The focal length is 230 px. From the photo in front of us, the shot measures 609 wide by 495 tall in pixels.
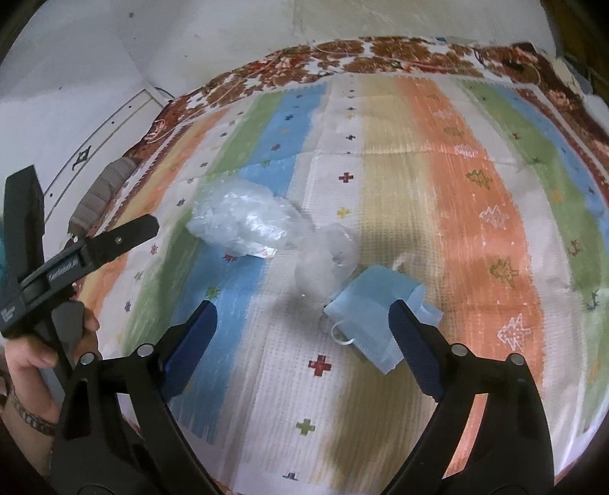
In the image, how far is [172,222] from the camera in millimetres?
385

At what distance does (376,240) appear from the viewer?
0.240 meters

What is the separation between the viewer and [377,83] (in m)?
0.481

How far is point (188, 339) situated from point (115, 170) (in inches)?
37.15

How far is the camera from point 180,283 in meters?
0.290

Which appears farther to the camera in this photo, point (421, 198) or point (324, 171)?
point (324, 171)

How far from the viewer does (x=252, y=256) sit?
11.06 inches

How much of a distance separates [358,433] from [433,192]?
0.268 meters

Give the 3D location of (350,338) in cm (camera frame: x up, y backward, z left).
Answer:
(-8.4, -18.6, -4.1)

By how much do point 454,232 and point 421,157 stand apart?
0.434 feet

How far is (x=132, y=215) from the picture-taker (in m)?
0.479

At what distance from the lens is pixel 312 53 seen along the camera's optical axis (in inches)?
27.97

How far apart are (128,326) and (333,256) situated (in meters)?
0.328

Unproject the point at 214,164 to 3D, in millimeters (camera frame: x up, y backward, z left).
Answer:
(163, -460, 189)

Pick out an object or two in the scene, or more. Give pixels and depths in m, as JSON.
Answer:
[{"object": "striped bedspread", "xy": [475, 198], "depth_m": 0.226}]

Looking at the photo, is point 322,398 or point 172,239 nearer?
point 322,398

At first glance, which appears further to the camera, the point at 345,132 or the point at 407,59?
the point at 407,59

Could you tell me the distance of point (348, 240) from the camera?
25.2 cm
